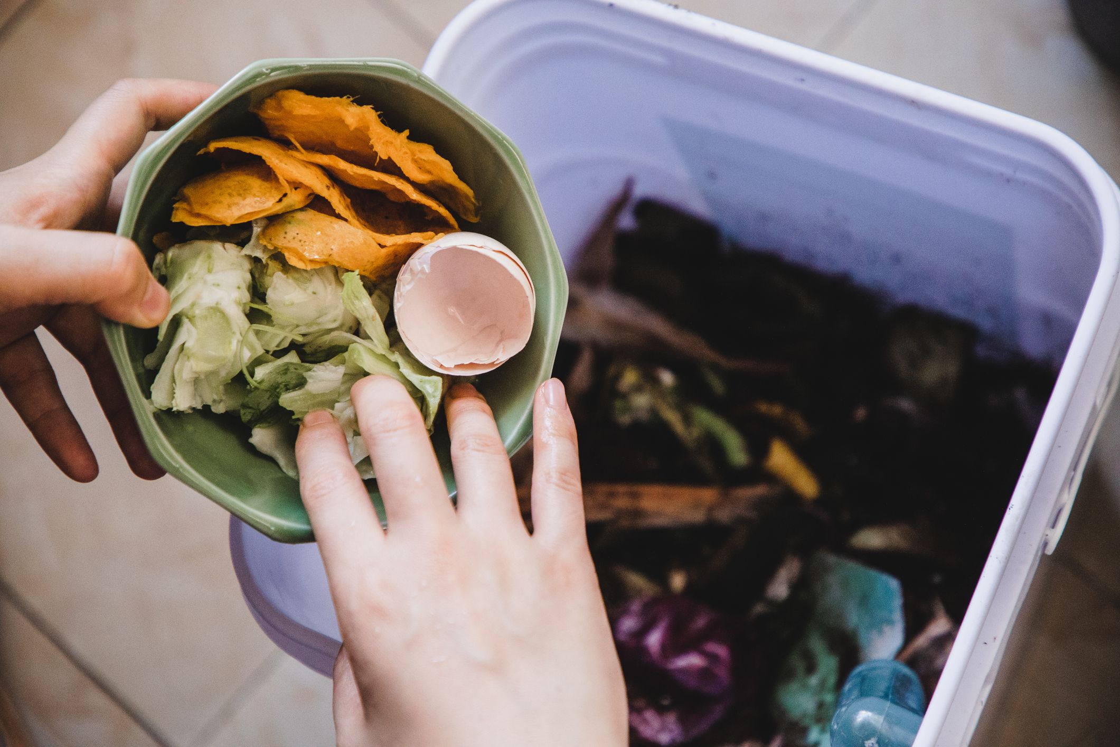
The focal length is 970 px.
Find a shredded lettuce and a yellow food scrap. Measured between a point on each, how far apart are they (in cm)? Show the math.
Shredded lettuce: at (274, 343), depth ~ 29.7 cm
Yellow food scrap: at (363, 142), depth ~ 29.7 cm
Gap across the image ~ 6.7 cm
Depth gap = 29.7 - 29.7 = 0.0 cm
Total distance = sqrt(gap across the image**2 + depth gap**2) = sqrt(6.7**2 + 0.0**2) = 6.7 cm
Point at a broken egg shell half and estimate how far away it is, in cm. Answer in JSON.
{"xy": [464, 304], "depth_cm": 30.4}
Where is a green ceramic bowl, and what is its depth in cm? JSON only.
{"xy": [431, 123], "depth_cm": 29.9}
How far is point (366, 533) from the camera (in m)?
0.264
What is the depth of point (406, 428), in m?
0.269
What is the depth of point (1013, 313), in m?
0.414
